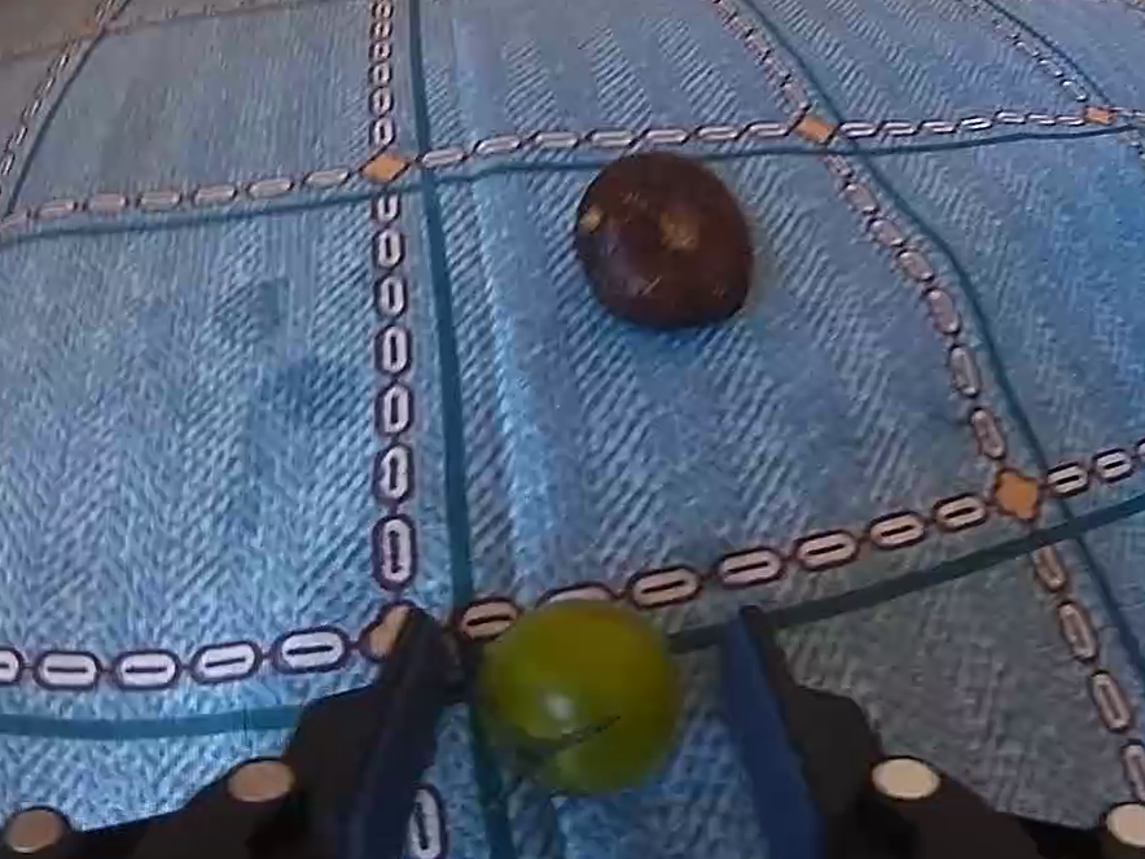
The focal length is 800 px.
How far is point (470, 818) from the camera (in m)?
0.111
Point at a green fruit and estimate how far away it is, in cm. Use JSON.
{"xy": [578, 696], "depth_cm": 10.3}
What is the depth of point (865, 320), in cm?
17.7
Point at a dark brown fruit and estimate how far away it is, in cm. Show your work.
Location: (665, 240)
Opposite edges: (576, 252), (751, 230)
Apparent size = √((751 - 576)² + (252 - 230)²) = 176 px
Actual size ≈ 3.9 cm
Depth = focal length × actual size / apparent size = 800 × 3.9 / 176 = 17.7 cm
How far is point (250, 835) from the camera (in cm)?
6.6
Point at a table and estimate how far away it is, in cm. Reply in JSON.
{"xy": [73, 412], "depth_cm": 14.9}
